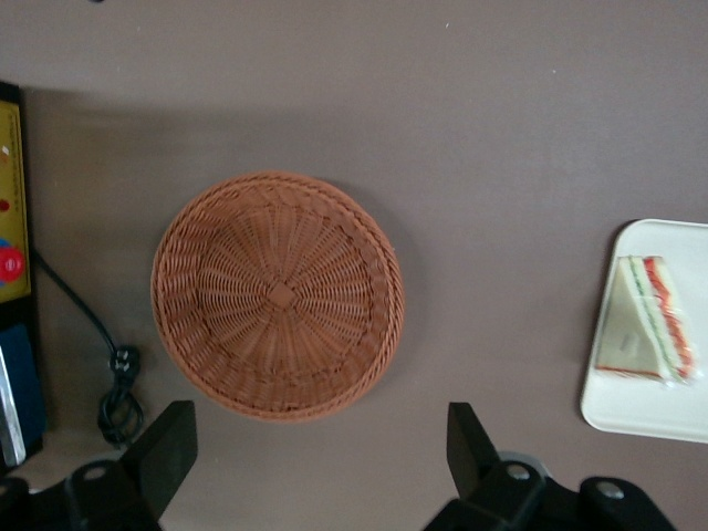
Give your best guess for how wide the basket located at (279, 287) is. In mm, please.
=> 292 mm
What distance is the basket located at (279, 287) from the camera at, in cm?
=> 52.8 cm
